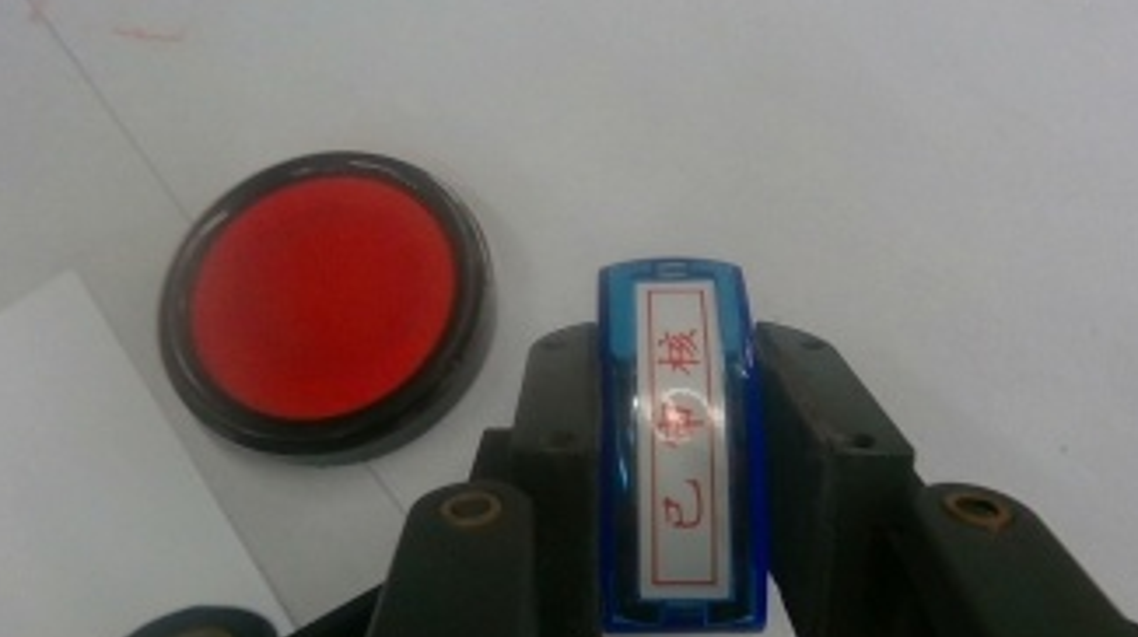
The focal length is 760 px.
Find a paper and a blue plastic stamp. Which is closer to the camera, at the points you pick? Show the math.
Paper: at (50, 533), depth ≈ 15.2 cm
Blue plastic stamp: at (684, 432), depth ≈ 8.6 cm
Compare the depths: 8.6 < 15.2
Closer to the camera: blue plastic stamp
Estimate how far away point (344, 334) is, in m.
0.153
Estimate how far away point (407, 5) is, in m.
0.202
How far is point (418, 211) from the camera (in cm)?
16.3
